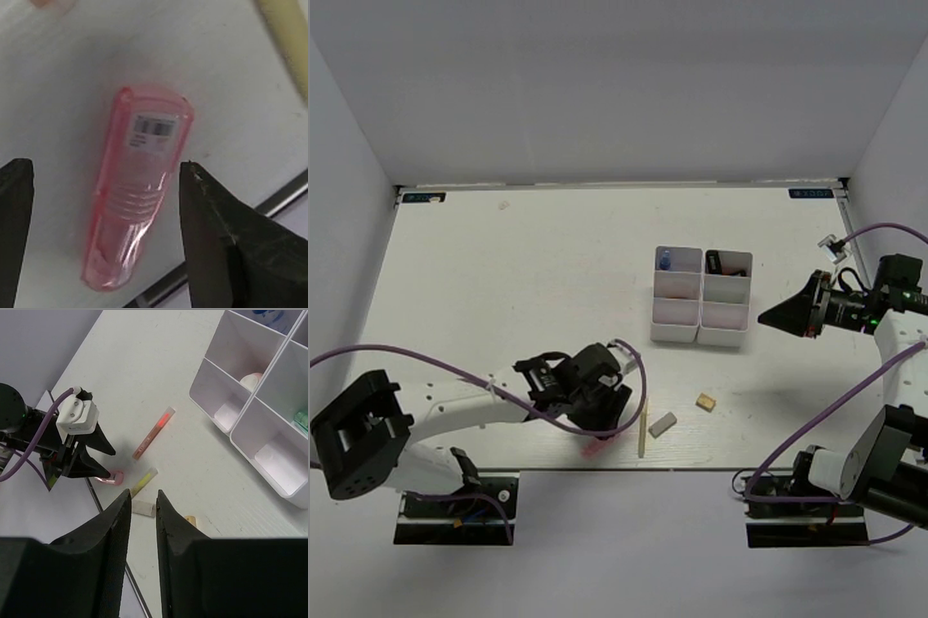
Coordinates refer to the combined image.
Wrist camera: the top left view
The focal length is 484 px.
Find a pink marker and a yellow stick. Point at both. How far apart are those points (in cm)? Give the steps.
Pink marker: at (136, 188), depth ≈ 16.6 cm
Yellow stick: at (271, 2), depth ≈ 16.1 cm
Gap in the image plane ≈ 7.7 cm
Depth gap = 16.6 − 16.1 = 0.5 cm
Distance = √(gap in the image plane² + depth gap²) = √(7.7² + 0.5²) = 7.7 cm
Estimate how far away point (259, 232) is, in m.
0.089
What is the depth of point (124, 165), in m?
0.163
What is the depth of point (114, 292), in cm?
20.3
